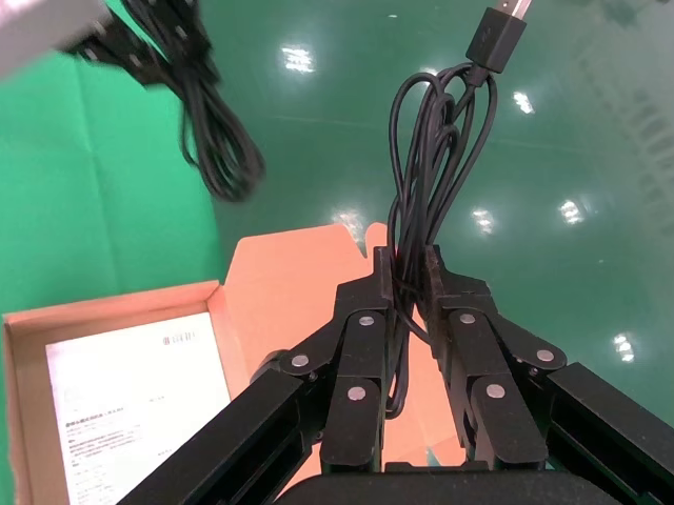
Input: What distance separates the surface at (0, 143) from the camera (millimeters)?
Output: 478 millimeters
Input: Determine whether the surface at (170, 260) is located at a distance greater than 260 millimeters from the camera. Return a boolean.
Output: True
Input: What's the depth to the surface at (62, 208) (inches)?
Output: 19.0 inches
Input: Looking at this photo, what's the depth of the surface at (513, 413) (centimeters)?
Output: 8.0 centimeters
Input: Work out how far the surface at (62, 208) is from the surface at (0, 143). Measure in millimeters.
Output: 84 millimeters
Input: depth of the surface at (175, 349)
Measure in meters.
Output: 0.472 meters
